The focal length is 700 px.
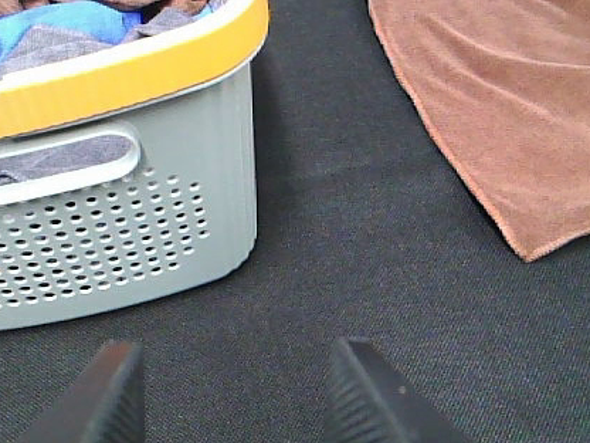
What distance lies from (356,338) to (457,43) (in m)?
0.27

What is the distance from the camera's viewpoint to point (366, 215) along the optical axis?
1.514 ft

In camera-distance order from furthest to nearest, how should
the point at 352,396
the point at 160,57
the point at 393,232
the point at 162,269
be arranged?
the point at 393,232, the point at 162,269, the point at 160,57, the point at 352,396

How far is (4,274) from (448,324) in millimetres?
245

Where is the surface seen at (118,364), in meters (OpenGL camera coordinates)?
(-0.026, -0.021, -0.103)

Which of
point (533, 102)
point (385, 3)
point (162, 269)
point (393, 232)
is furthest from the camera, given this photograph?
point (385, 3)

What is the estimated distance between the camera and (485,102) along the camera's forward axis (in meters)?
0.52

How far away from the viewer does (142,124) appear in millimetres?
293

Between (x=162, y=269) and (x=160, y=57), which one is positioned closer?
(x=160, y=57)

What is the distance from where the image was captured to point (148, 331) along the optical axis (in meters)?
0.41

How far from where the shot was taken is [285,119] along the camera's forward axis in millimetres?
520

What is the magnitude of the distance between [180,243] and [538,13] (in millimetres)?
381

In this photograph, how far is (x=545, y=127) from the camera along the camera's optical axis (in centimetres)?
50.4

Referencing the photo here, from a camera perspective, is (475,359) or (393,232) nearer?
(475,359)

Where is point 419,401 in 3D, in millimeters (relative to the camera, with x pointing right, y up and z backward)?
(17, -24, -98)

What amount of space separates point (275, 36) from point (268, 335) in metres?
0.28

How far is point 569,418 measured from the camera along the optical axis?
375mm

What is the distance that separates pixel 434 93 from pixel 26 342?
13.22 inches

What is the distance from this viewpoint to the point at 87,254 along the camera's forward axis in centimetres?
35.7

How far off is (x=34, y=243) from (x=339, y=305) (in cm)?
17.9

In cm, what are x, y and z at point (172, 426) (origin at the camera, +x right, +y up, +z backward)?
(-6.6, -10.9, -37.3)

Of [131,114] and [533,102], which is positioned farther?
[533,102]

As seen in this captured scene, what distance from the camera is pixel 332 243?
44.7 centimetres
